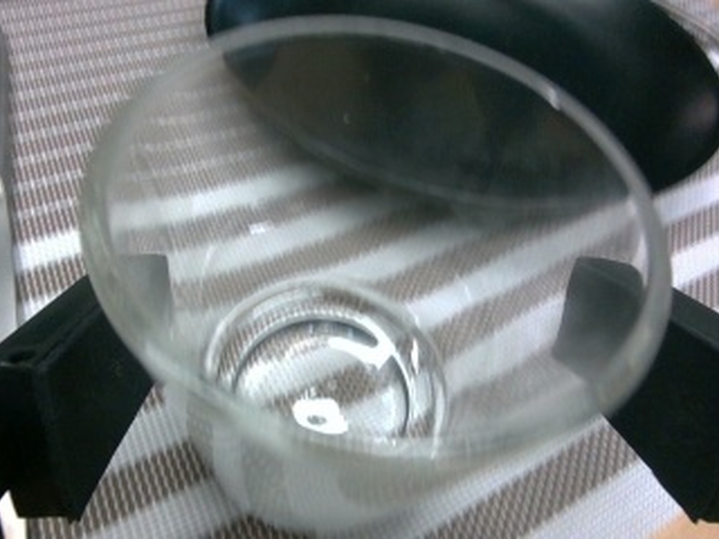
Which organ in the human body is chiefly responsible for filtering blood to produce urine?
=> The kidney
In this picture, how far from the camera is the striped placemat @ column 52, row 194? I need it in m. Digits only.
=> 0.155
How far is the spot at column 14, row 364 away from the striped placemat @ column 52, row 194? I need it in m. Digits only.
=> 0.121
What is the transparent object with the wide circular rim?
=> A drinking glass or glass bowl
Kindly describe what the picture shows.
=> The picture shows a close view of a transparent glass on a striped woven surface, with a black gripper finger on either side and a dark, rounded object behind it.
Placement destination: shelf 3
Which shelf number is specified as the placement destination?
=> Shelf 3
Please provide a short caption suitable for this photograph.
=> A clear glass stands on a striped woven surface between two black gripper fingers.
